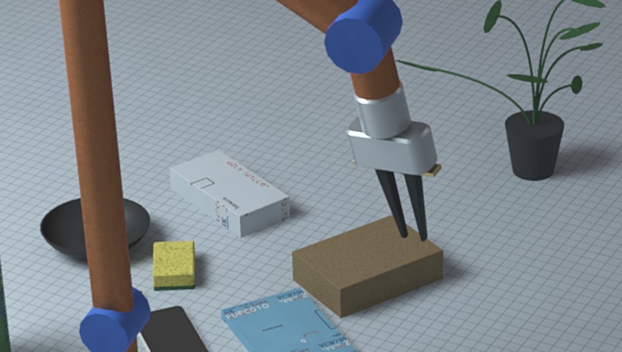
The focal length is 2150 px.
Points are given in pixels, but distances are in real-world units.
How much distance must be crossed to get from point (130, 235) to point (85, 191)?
593mm

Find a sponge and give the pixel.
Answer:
(174, 265)

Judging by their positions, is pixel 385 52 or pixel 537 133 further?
pixel 537 133

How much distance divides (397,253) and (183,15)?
94.2 centimetres

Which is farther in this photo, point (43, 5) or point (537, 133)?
point (43, 5)

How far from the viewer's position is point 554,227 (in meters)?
3.102

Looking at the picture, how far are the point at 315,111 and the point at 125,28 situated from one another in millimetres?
458

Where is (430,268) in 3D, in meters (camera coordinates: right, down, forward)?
(0.164, 0.128, 2.967)

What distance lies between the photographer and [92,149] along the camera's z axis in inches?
97.41

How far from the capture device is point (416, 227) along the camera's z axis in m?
3.111

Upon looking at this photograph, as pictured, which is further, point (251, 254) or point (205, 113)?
point (205, 113)

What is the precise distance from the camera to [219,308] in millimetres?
2940

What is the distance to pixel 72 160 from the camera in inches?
130.34

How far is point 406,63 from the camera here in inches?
127.54

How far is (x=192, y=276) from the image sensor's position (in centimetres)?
297.1

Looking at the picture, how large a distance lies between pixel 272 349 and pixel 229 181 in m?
0.411

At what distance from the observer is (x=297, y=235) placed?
3100 mm

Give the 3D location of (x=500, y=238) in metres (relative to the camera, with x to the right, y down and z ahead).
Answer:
(0.271, 0.090, 3.079)
